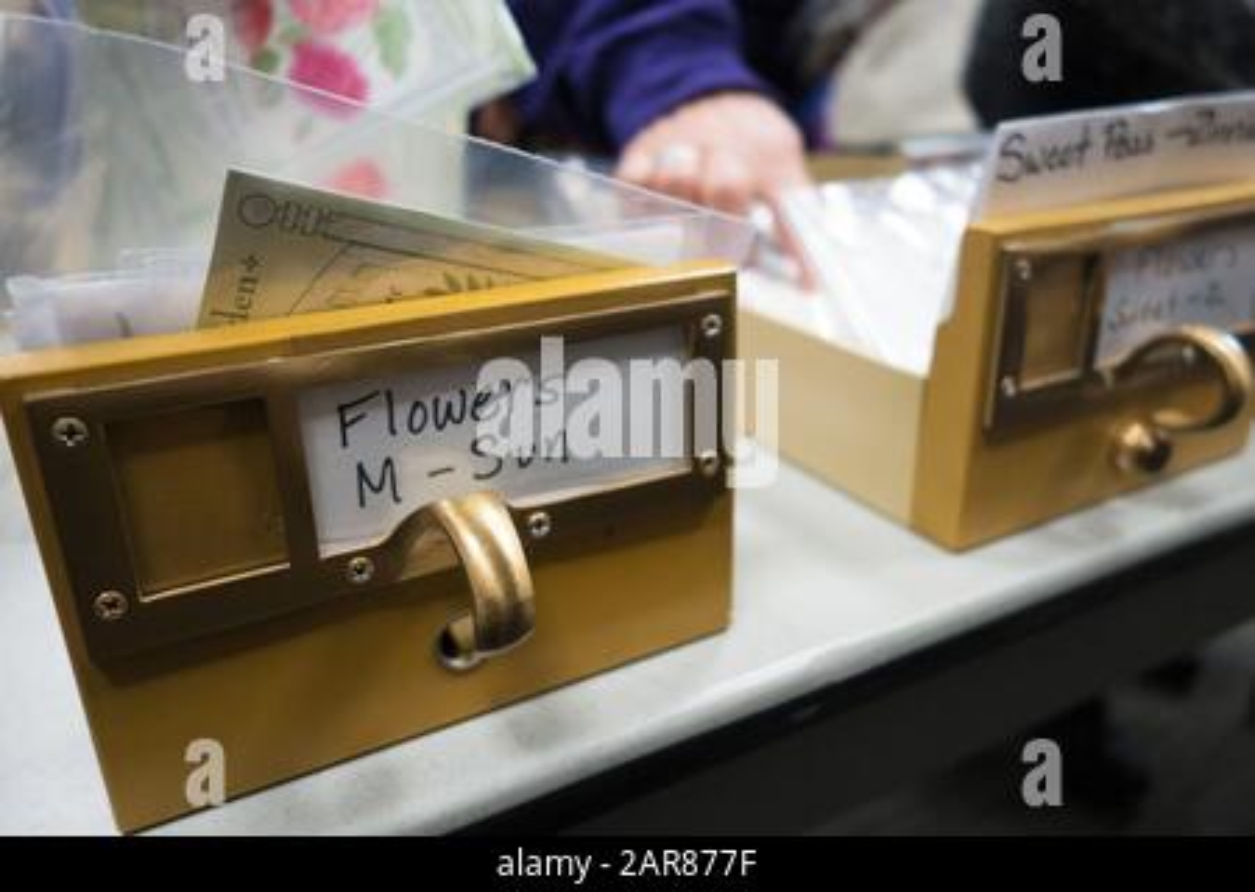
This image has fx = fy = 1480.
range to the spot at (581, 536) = 30.0 cm.
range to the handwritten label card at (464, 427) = 28.5 cm.
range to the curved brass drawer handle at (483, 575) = 26.3 cm.
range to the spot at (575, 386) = 29.2 cm.
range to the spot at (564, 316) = 28.4 cm.
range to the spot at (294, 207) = 26.8 cm.
